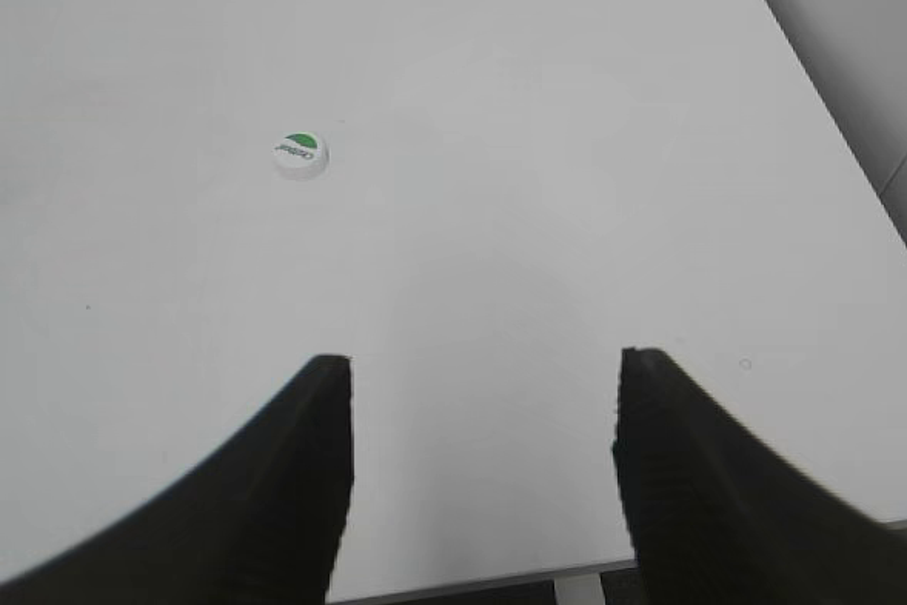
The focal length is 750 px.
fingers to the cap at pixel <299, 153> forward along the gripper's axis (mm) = 329
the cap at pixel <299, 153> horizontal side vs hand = left
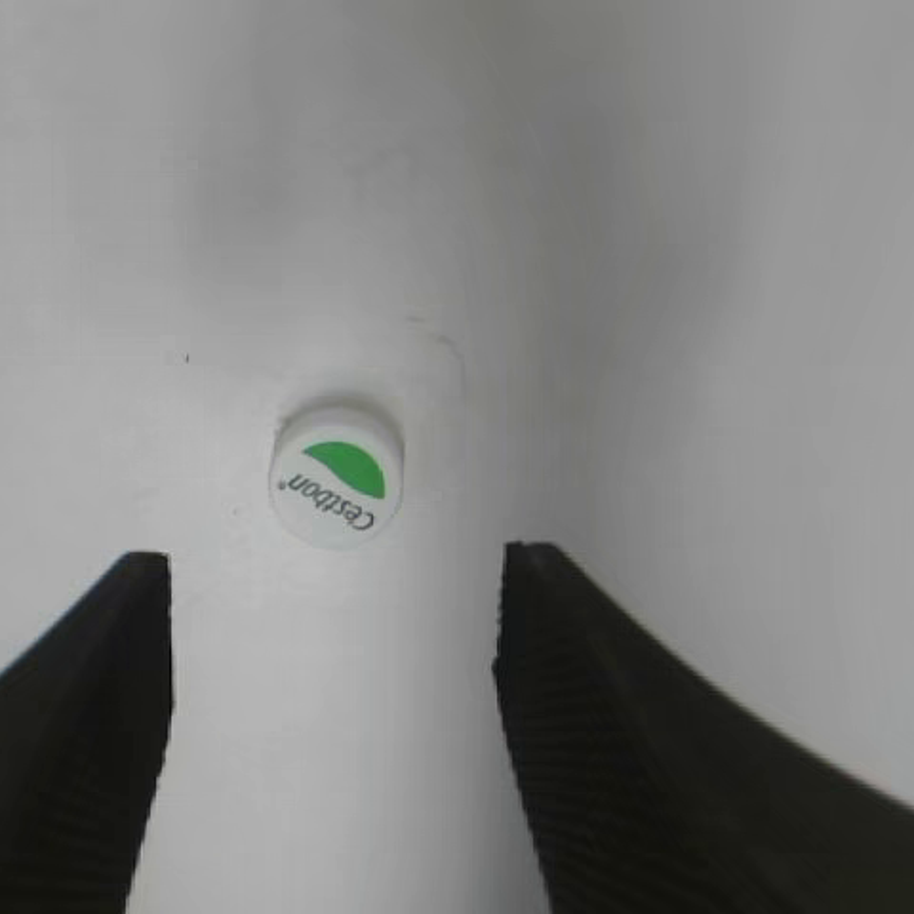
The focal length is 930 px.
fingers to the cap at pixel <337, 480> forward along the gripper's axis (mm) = 81
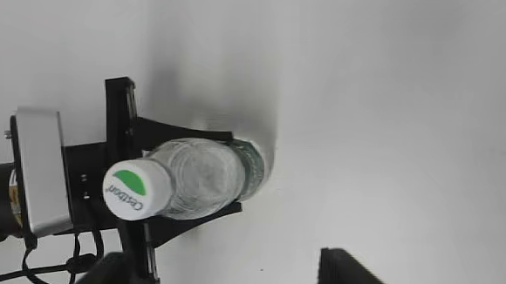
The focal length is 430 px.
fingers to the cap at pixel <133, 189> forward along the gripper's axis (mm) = 100
